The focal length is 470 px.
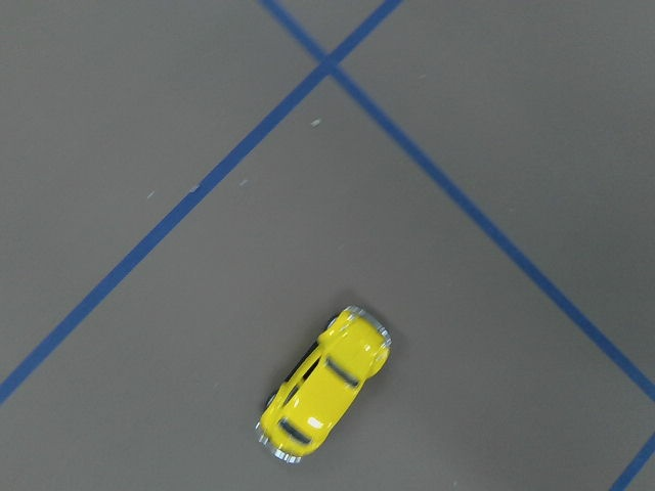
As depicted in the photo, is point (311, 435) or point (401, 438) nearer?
point (311, 435)

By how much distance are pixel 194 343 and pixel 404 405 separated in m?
0.165

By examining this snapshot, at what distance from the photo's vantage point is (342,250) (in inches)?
14.25

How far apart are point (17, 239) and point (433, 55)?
33.9 cm

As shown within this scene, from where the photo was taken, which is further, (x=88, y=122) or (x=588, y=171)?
(x=588, y=171)

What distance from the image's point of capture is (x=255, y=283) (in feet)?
1.163

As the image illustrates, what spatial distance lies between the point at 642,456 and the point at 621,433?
2.7 centimetres

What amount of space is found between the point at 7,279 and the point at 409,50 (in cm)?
34.3

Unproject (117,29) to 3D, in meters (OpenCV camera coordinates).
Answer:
(-0.155, -0.161, 0.350)

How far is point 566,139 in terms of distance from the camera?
38.3cm

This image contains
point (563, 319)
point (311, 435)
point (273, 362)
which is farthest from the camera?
point (563, 319)

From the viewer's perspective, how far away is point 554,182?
14.98 inches

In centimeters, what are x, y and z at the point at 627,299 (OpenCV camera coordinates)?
(24.3, 4.2, 38.4)

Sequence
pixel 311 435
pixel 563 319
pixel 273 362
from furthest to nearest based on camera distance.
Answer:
pixel 563 319 → pixel 273 362 → pixel 311 435

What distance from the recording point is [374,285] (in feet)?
1.193

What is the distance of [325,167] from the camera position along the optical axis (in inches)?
14.27

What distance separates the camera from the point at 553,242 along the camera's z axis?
37.9cm

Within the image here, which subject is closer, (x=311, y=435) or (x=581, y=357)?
(x=311, y=435)

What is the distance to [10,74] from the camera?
0.341 m

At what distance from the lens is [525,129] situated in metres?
0.380

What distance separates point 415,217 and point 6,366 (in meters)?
0.316

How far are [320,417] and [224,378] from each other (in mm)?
77

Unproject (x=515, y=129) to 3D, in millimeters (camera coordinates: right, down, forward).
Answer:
(150, -94, 379)
